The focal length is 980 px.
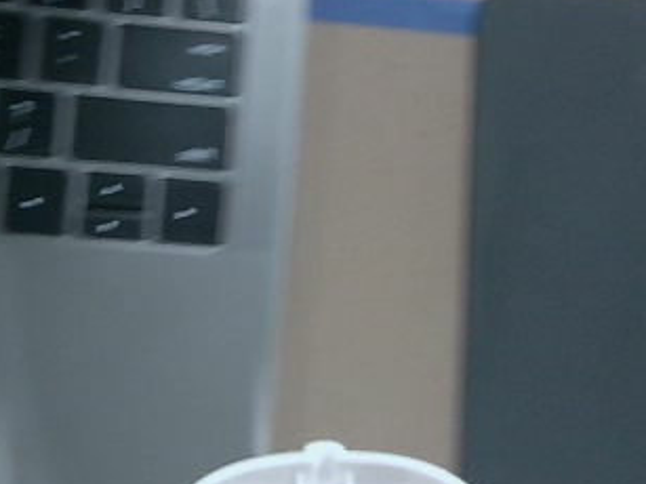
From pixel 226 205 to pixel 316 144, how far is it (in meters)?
0.031

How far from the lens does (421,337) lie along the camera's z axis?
0.847 ft

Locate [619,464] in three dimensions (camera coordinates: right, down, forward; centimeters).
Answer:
(7.8, 5.8, 26.6)

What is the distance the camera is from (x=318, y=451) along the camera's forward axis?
0.149 metres

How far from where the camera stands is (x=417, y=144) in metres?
0.259

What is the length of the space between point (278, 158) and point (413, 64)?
0.152ft

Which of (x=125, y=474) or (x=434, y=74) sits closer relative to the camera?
(x=125, y=474)

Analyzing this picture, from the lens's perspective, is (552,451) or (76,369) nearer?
(76,369)

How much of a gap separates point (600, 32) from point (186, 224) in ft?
0.405

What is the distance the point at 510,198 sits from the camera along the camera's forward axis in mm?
262

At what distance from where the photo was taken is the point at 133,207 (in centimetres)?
23.7

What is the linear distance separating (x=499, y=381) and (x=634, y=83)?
8.8 cm

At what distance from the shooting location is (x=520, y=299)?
262 mm

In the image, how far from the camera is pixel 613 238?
0.267 meters

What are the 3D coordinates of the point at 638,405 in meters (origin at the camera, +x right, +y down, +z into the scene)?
(0.083, 0.043, 0.267)

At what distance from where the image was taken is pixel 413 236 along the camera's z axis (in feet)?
0.847

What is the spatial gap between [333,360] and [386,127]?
0.205ft

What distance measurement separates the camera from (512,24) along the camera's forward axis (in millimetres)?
263

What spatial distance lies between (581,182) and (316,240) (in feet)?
0.240

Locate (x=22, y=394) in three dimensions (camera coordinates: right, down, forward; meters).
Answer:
(-0.072, 0.037, 0.232)

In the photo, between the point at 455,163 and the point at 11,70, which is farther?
the point at 455,163
